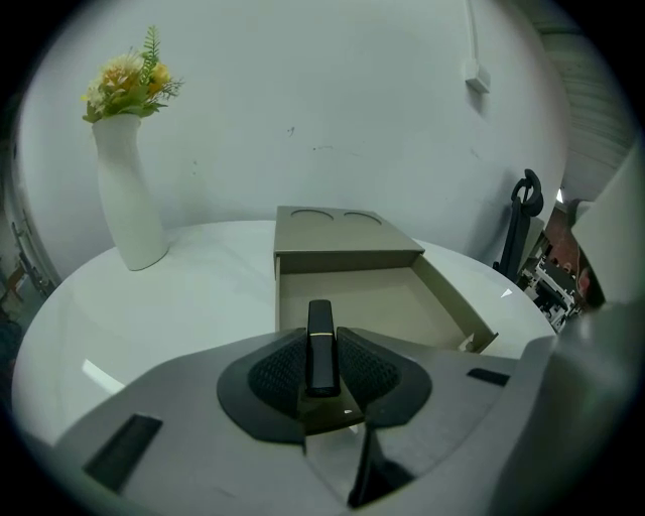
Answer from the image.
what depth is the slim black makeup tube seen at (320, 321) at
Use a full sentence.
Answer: Along the camera's viewing axis, the slim black makeup tube seen at (320, 321) is 4.5 inches out.
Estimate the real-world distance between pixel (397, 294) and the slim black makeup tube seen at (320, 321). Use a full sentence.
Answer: The distance from pixel (397, 294) to the slim black makeup tube seen at (320, 321) is 5.6 inches.
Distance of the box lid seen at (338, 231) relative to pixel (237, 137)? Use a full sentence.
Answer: Measured in 3D, the distance from pixel (237, 137) to the box lid seen at (338, 231) is 12.7 inches.
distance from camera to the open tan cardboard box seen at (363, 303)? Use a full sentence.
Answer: The depth of the open tan cardboard box seen at (363, 303) is 7.3 inches.
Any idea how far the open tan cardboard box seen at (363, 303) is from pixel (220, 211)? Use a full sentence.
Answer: The real-world distance between the open tan cardboard box seen at (363, 303) and pixel (220, 211) is approximately 16.4 inches.
